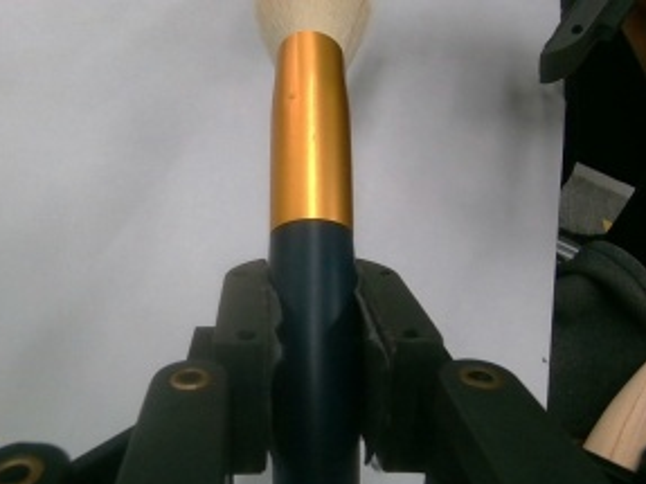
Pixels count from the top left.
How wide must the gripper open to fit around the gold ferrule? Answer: Roughly 1.4 cm
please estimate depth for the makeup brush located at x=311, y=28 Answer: Roughly 9.7 cm
